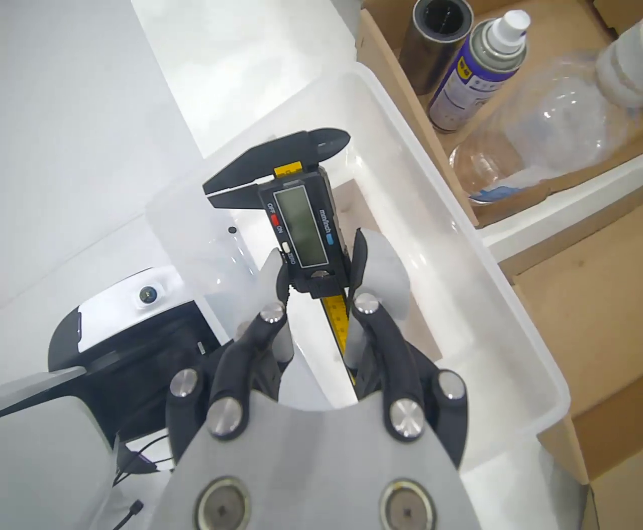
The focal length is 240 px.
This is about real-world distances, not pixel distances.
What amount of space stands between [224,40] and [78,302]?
140.2cm

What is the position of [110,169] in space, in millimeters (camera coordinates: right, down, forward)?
(-989, -406, 1074)

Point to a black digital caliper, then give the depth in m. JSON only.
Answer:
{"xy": [301, 226], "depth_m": 0.105}

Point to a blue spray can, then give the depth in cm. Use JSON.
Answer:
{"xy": [477, 71], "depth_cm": 16.4}

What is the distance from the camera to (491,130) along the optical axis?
0.535 feet

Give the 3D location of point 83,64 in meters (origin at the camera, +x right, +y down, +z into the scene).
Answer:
(-1.225, -0.983, 1.089)

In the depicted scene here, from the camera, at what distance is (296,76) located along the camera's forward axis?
262mm

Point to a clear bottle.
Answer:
(552,131)

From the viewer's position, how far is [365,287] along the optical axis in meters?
0.091

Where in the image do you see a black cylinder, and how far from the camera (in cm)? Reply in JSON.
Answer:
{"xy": [437, 45], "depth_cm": 18.4}

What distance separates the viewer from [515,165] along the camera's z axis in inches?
5.92

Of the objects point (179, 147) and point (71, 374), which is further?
point (179, 147)

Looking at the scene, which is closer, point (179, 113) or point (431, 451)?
point (431, 451)

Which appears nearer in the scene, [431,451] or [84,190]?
[431,451]

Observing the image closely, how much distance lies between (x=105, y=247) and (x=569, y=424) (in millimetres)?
1498

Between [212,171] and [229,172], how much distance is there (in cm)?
8.8

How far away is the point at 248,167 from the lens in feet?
0.337

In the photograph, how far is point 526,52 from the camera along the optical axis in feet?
0.497

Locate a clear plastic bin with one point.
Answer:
(452,211)

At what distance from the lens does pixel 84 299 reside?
1.069m

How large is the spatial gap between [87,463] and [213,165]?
1.408 ft

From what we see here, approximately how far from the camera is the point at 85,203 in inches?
42.31
